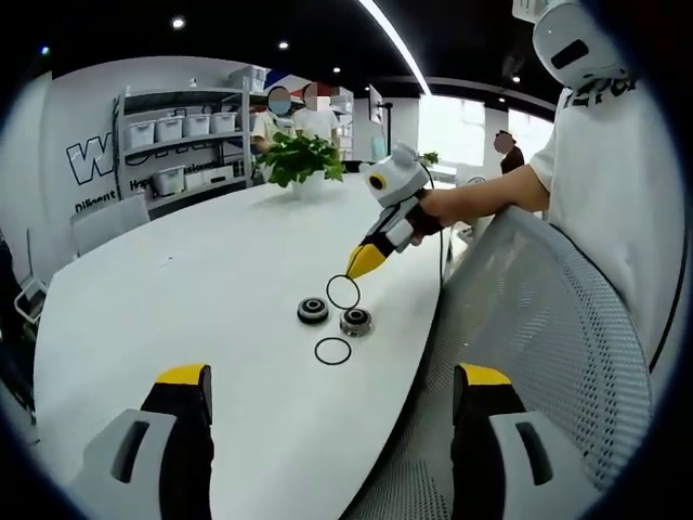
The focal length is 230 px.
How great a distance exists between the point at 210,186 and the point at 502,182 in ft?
8.31

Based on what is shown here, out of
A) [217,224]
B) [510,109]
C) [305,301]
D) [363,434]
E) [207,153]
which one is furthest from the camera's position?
[510,109]

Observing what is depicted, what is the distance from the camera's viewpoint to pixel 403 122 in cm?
481.3

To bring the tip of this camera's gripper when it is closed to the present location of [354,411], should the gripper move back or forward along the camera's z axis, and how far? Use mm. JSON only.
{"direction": "forward", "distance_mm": 77}

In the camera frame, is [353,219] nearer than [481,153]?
Yes

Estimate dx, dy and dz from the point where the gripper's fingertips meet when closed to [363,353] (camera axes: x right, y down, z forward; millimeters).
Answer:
(21, 49, 145)

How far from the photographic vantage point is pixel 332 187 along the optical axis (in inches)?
48.43

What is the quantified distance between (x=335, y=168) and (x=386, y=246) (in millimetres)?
682

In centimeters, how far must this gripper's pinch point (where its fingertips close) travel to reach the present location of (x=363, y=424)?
11.4

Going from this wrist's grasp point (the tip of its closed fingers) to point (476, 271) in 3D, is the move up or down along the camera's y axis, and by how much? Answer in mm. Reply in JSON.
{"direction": "up", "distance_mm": 47}

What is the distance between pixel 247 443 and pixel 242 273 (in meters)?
0.33

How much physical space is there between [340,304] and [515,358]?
0.25 m

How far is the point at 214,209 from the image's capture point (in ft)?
2.97

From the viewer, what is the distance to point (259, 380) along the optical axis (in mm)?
220

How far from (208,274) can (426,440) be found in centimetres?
46.1

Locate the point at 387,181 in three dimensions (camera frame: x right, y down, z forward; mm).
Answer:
(60, -111, 290)

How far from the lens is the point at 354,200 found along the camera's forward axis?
936mm

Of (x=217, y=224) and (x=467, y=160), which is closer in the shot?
(x=217, y=224)

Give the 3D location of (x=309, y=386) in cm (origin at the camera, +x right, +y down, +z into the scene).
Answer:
(-3.6, 13.0, 21.8)

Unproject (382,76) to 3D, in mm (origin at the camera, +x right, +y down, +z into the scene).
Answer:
(888, -4141, 3745)

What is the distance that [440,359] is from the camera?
24.7 cm

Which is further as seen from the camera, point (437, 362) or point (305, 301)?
point (305, 301)

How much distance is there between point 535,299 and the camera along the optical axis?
15.4 cm

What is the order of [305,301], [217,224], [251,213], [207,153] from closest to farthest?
[305,301]
[217,224]
[251,213]
[207,153]

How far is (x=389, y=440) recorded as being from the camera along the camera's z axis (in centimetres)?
17.2

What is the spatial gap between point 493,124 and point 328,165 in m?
5.51

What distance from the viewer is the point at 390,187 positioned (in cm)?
29.3
